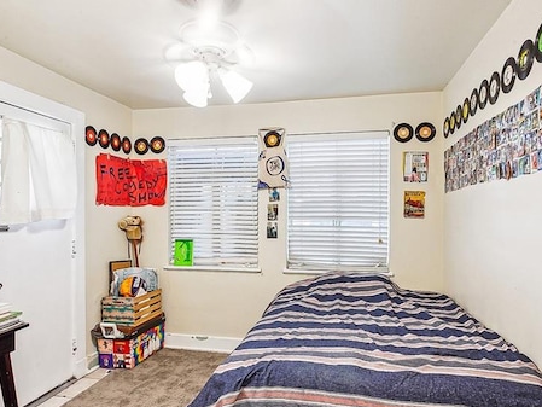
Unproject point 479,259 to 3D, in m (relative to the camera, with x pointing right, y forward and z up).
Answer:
(1.37, 2.40, -0.37)

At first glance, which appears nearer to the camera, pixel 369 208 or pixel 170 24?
pixel 170 24

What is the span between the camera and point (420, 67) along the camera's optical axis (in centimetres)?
286

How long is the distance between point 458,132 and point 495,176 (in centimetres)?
91

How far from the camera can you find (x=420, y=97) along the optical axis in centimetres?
347

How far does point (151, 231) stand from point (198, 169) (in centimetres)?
84

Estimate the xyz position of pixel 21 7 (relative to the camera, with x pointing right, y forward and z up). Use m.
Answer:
(-1.35, 2.07, 1.06)

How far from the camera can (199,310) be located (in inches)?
152

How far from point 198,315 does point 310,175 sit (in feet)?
6.12

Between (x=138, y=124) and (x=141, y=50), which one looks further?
(x=138, y=124)

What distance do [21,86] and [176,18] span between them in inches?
54.9

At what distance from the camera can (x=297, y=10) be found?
204cm

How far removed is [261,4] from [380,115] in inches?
75.7

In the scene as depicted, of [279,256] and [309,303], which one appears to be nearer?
[309,303]

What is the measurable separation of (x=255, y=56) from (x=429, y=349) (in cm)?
214

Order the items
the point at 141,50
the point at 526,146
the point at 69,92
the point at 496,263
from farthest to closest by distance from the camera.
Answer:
the point at 69,92 → the point at 141,50 → the point at 496,263 → the point at 526,146

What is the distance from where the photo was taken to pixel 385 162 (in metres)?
3.55

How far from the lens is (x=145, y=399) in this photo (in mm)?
2724

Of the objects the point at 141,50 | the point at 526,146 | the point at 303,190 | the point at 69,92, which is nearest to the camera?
the point at 526,146

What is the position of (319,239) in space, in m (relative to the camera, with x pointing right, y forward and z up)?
(0.48, 3.68, -0.37)

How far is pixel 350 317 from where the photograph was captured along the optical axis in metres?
2.40

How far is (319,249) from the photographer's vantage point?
12.1 feet

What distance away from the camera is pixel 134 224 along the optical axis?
382 cm
